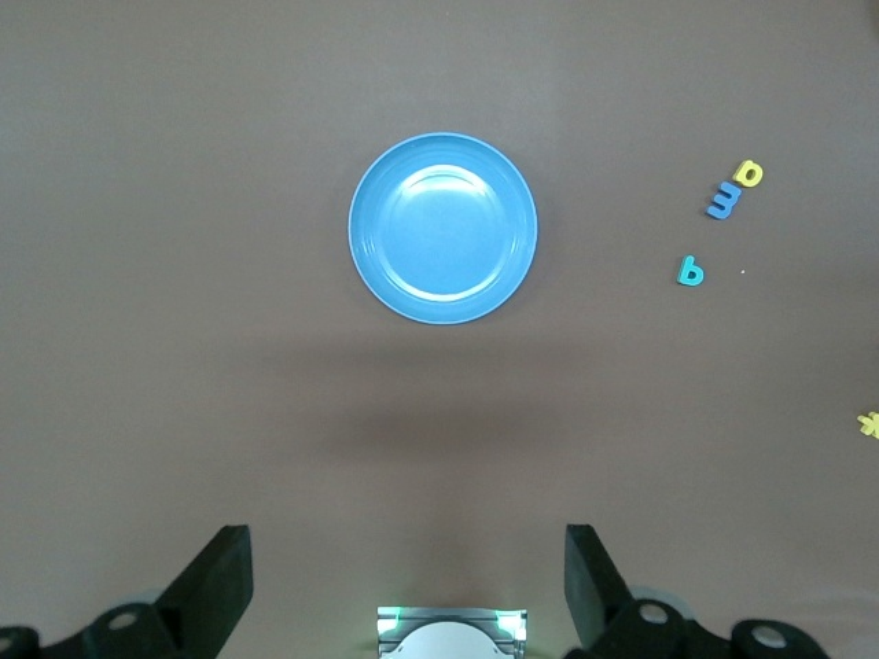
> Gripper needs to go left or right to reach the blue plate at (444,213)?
right
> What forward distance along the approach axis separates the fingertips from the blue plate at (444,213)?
42.1cm
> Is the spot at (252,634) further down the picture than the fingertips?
yes
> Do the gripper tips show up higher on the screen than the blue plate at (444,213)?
no
